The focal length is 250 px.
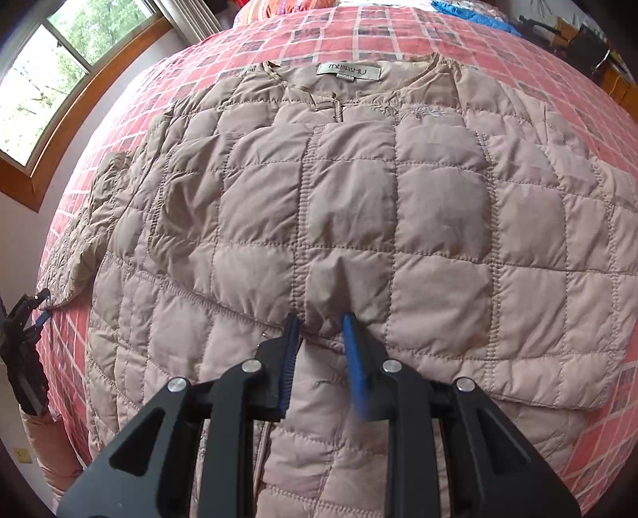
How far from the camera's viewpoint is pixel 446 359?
0.10 m

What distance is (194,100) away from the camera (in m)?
0.20

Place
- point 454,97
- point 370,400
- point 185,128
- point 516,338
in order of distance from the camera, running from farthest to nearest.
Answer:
point 185,128, point 454,97, point 516,338, point 370,400

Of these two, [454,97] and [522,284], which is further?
[454,97]

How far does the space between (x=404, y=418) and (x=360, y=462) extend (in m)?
0.08

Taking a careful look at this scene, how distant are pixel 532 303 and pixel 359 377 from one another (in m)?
0.10

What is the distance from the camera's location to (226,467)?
38mm

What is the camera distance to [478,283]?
0.342 feet

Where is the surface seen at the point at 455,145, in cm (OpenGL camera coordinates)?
(7.8, 7.1, -11.7)

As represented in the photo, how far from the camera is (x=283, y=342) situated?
0.318ft

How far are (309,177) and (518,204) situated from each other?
0.12 m

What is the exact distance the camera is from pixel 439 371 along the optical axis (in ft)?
0.33

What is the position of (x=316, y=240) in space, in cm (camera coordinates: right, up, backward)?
(-0.3, 1.3, -12.2)

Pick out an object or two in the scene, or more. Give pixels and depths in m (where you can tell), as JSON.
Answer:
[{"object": "red plaid bed cover", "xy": [398, 36]}, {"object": "beige quilted padded jacket", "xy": [351, 207], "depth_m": 0.118}]

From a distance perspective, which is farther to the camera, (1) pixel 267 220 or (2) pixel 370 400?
(1) pixel 267 220

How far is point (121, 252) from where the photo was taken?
6.52 inches

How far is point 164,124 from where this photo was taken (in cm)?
19.6

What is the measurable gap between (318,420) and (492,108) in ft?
0.79
